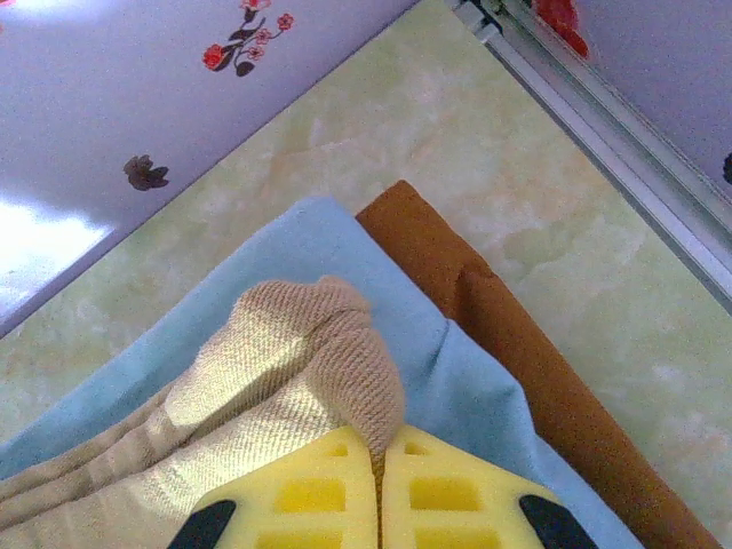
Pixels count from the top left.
The camera's distance to the point at (602, 380) comes out to 9.7 in.
From the lens, the point at (634, 93) is about 11.8 in away.
By my estimate, the point at (341, 178) is 13.0 in from the camera.
From the point at (121, 81) to the point at (46, 427) it is 8.5 in.
In the real scene, the point at (601, 284) and the point at (438, 271) are separated by 4.1 in, point to point.
